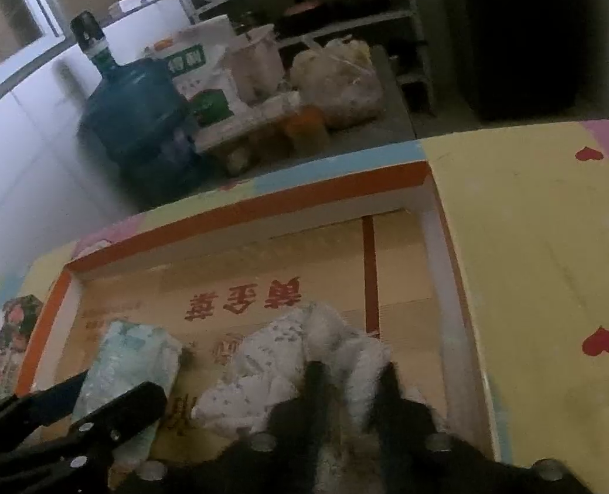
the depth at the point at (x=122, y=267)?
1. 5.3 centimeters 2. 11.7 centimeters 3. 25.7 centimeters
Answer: 3. 25.7 centimeters
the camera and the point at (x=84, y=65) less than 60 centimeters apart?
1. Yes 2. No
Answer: 2. No
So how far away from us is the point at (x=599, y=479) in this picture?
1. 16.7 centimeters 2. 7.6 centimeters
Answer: 2. 7.6 centimeters
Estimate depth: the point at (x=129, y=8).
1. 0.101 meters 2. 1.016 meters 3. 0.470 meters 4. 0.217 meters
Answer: 2. 1.016 meters
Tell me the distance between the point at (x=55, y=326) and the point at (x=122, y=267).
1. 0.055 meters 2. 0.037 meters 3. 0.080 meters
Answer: 3. 0.080 meters
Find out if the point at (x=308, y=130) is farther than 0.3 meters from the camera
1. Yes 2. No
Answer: 1. Yes
